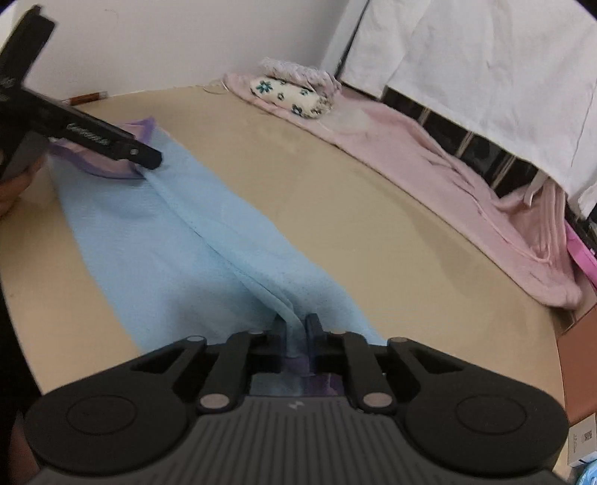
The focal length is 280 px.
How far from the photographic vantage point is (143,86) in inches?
15.73

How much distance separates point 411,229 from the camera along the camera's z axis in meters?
0.35

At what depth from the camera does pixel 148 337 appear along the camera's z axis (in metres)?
0.14

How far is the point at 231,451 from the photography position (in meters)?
0.04

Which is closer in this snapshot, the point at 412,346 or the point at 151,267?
the point at 412,346

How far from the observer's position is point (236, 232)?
195 mm

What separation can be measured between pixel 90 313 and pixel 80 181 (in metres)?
0.14

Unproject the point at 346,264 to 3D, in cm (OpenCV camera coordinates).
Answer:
(4.3, 0.9, 24.9)

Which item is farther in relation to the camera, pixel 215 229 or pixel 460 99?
pixel 460 99

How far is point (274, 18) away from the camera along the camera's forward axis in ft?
1.66

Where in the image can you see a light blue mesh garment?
(179, 239)

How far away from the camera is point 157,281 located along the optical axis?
0.15m

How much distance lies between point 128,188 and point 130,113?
0.22 meters

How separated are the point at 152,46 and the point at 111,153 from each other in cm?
36.4

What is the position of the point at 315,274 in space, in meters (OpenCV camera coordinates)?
(0.011, 0.013, 0.189)

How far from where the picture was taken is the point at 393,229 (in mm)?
328

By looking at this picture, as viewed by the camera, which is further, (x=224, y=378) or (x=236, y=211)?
(x=236, y=211)

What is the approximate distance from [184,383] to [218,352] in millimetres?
20
